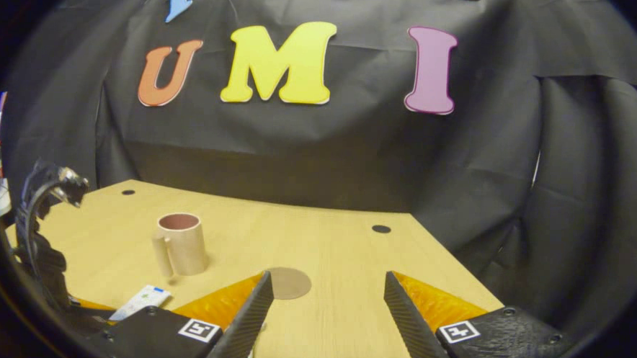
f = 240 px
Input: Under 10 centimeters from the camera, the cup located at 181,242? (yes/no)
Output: No.
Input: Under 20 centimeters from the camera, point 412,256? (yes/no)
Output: No.
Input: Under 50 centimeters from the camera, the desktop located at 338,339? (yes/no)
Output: Yes.
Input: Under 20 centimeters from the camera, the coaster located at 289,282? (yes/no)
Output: No.
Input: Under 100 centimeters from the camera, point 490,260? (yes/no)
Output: Yes.
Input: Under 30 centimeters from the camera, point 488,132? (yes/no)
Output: No.
